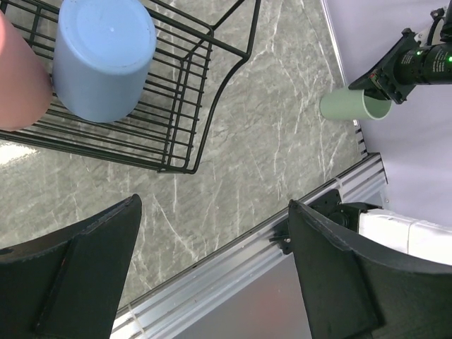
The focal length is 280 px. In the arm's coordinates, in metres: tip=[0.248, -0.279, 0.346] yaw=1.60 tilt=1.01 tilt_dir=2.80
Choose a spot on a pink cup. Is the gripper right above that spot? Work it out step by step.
Pink cup: pixel (25, 85)
Spot straight below the gripper: (120, 186)
Error right in the image: about -0.101 m
Error up in the image: about 0.082 m
Image right, in the arm's axes = (cos(yaw), sin(yaw)) = (cos(1.60), sin(1.60)) = (-0.029, 1.000)
Image up, in the arm's axes = (-sin(yaw), cos(yaw)) = (-1.000, -0.029)
Move = error right * image right + error up * image up = -0.101 * (-0.029, 1.000) + 0.082 * (-1.000, -0.029) = (-0.079, -0.103) m
Goal = tip + move = (0.248, -0.279) + (-0.079, -0.103) = (0.169, -0.382) m
Length of the move = sqrt((-0.079)^2 + (-0.103)^2) = 0.130 m
Lined up (within 0.02 m)? 0.130 >= 0.02, so no
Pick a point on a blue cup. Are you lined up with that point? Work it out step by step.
Blue cup: pixel (106, 37)
Spot straight below the gripper: (120, 186)
Error right in the image: about -0.051 m
Error up in the image: about 0.105 m
Image right, in the arm's axes = (cos(yaw), sin(yaw)) = (cos(1.60), sin(1.60)) = (-0.029, 1.000)
Image up, in the arm's axes = (-sin(yaw), cos(yaw)) = (-1.000, -0.029)
Move = error right * image right + error up * image up = -0.051 * (-0.029, 1.000) + 0.105 * (-1.000, -0.029) = (-0.104, -0.054) m
Goal = tip + move = (0.248, -0.279) + (-0.104, -0.054) = (0.144, -0.333) m
Length of the move = sqrt((-0.104)^2 + (-0.054)^2) = 0.117 m
Lined up (within 0.02 m)? 0.117 >= 0.02, so no
